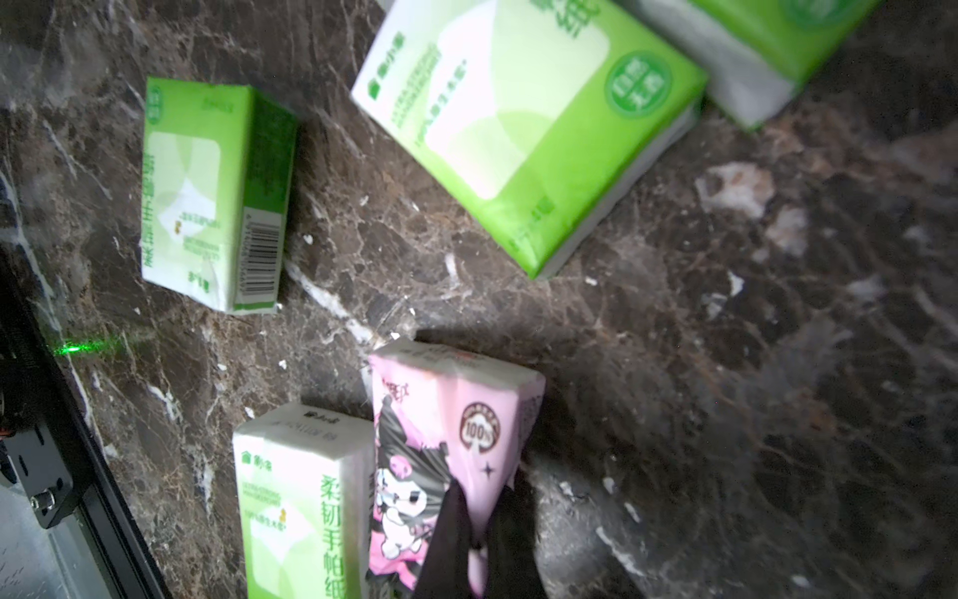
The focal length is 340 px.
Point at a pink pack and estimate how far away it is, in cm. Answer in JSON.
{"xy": [457, 402], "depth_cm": 8.8}
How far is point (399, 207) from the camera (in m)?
0.122
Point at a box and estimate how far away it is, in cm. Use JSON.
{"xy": [301, 450], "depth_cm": 11.2}
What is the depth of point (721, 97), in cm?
7.8
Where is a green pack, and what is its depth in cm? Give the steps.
Position in the image: (217, 136)
Opposite edges: (142, 190), (287, 204)
Size in the image = sqrt((287 - 142)^2 + (204 - 190)^2) = 146 px
True size ≈ 5.3 cm
Distance from the camera = focal length * true size / size in the image = 340 * 5.3 / 146 = 12.3 cm
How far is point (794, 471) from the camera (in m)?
0.087
